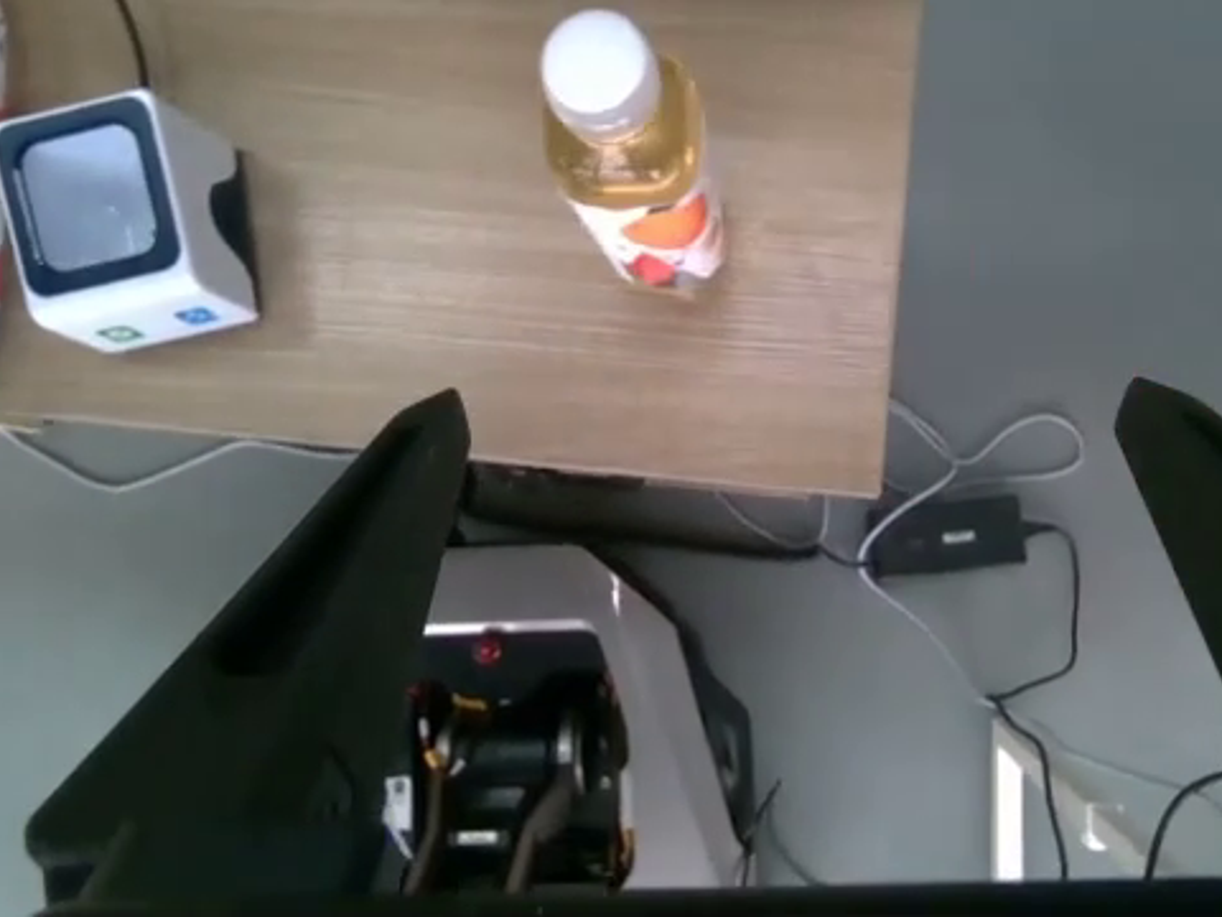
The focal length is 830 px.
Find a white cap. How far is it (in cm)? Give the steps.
Location: (599, 62)
Endpoints: (546, 87), (655, 59)
Size in the image = √((655 − 546)² + (87 − 59)²) = 113 px
Actual size ≈ 4.2 cm
Distance = focal length × actual size / size in the image = 830 × 4.2 / 113 = 30.8 cm
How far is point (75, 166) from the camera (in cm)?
41.4
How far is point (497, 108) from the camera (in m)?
0.46
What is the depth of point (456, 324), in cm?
45.4
